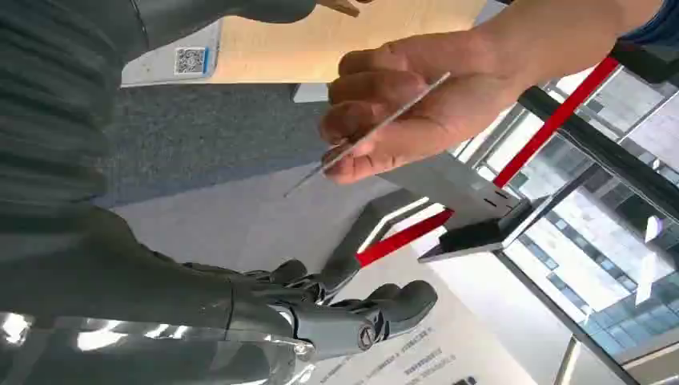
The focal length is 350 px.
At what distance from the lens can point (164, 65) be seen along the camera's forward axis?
0.819ft

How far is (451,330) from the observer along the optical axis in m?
2.790

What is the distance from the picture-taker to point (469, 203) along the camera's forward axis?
114.9 centimetres

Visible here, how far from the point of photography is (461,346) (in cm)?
273.3

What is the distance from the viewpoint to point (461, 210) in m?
1.173

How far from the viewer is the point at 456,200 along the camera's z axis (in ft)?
3.863
